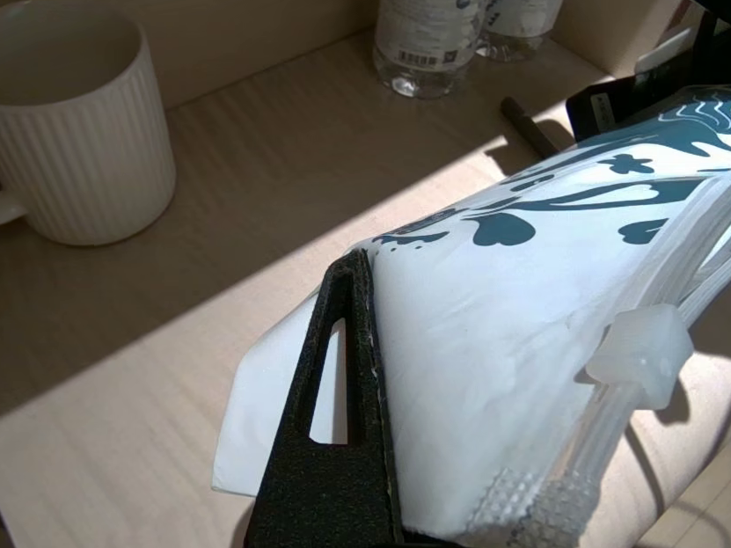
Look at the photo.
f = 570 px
> Distance of the spot at (x=321, y=200) from camera < 20 in? Answer yes or no.
yes
> What is the depth separation between the spot at (x=83, y=416) and the spot at (x=192, y=44), the farther of the two?
4.3 in
> Please tell me whether the spot at (x=693, y=445) or the spot at (x=7, y=516) is farther from the camera.
the spot at (x=693, y=445)
> What's the range from the camera to the spot at (x=649, y=91)?
10.9 in
> Let me know the depth of the spot at (x=197, y=222).
12.7 in
> Tell me the distance between the spot at (x=321, y=200) and the spot at (x=83, y=416).
6.9 in
> How far is the spot at (x=192, y=44) away from the spot at (x=7, y=516)?
11.2 in
